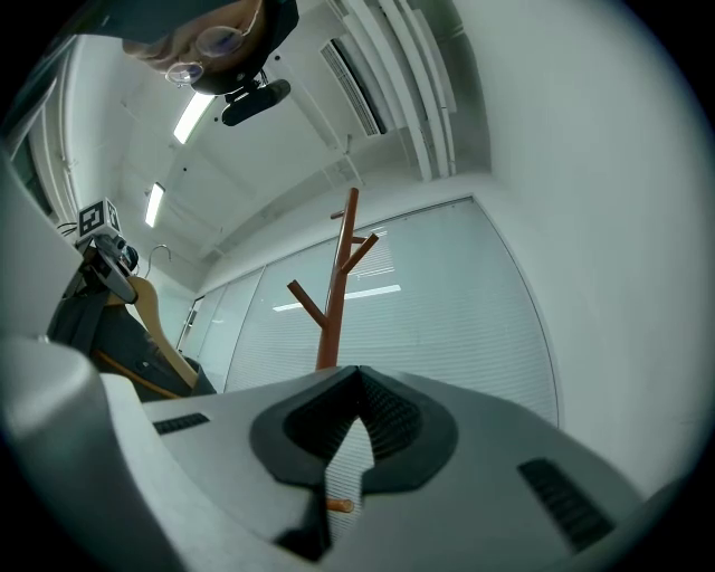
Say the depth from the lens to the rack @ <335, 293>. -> 1.0 ft
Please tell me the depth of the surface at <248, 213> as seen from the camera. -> 7.5 ft
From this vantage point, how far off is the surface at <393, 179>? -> 5.0 ft
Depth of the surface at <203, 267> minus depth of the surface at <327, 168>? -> 4.2 ft
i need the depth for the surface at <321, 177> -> 6.1 ft
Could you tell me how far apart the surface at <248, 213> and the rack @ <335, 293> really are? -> 9.3 ft
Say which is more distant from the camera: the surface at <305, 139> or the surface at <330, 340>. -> the surface at <305, 139>
